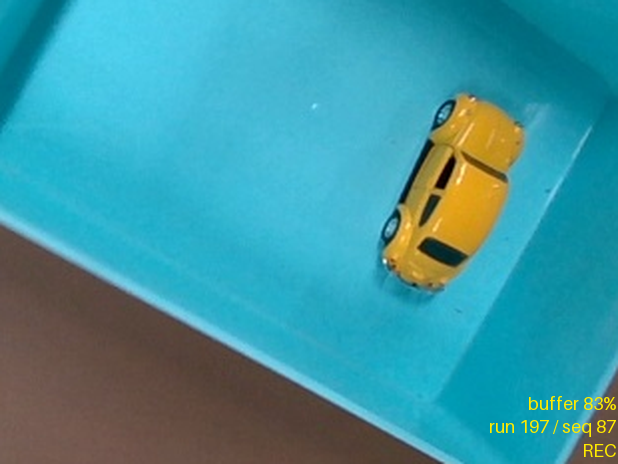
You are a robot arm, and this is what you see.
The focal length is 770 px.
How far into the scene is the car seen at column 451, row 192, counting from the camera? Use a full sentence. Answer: Looking through the camera, the car seen at column 451, row 192 is about 405 mm away.
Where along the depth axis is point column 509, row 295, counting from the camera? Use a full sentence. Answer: The camera is separated from point column 509, row 295 by 457 mm.
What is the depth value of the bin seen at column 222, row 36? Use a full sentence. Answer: Seen from the camera, the bin seen at column 222, row 36 lies at a depth of 394 mm.
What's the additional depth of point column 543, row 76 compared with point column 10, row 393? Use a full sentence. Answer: The depth of point column 543, row 76 exceeds that of point column 10, row 393 by 74 mm.
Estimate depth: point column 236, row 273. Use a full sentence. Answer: Along the camera's viewing axis, point column 236, row 273 is 412 mm out.
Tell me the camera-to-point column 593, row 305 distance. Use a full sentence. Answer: The range from the camera to point column 593, row 305 is 400 mm.
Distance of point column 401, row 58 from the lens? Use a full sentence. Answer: The depth of point column 401, row 58 is 427 mm.
